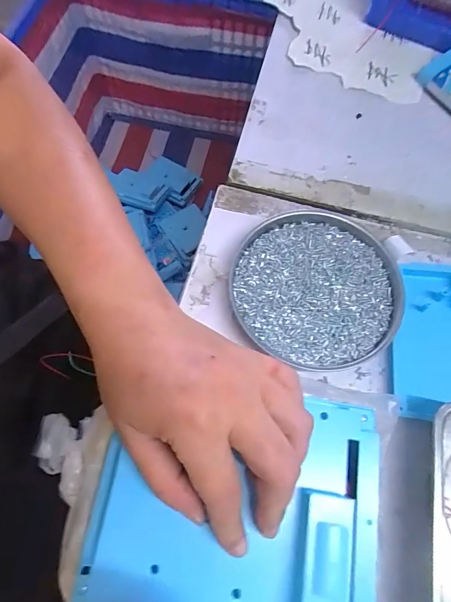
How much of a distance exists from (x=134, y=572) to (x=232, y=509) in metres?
0.07

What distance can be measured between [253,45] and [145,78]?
1.086ft

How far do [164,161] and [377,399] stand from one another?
103.6cm

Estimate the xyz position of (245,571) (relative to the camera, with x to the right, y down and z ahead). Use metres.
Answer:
(0.010, 0.143, 0.197)

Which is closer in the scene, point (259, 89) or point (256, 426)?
point (256, 426)

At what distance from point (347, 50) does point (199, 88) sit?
2.432ft

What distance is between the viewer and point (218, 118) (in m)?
1.15

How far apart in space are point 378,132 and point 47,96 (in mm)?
315

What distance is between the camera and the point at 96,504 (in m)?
0.22

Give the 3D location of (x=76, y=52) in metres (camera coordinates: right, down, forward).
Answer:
(-0.430, -0.715, 1.069)

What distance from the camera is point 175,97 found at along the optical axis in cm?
111.1

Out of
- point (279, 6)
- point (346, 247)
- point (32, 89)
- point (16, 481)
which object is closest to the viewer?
point (32, 89)

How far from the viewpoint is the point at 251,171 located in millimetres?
358

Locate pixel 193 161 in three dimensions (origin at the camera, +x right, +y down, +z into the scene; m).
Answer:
(-0.113, -0.494, 1.314)

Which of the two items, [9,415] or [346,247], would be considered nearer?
[346,247]

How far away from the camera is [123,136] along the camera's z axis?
130.8 centimetres

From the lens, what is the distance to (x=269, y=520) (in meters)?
0.19

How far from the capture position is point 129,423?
0.19 m

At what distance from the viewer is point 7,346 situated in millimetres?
323

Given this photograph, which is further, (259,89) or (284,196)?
(259,89)

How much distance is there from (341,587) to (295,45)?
494mm

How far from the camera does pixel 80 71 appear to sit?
1.12 meters

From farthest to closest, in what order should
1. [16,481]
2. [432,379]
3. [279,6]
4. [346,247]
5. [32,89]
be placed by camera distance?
1. [279,6]
2. [16,481]
3. [346,247]
4. [432,379]
5. [32,89]
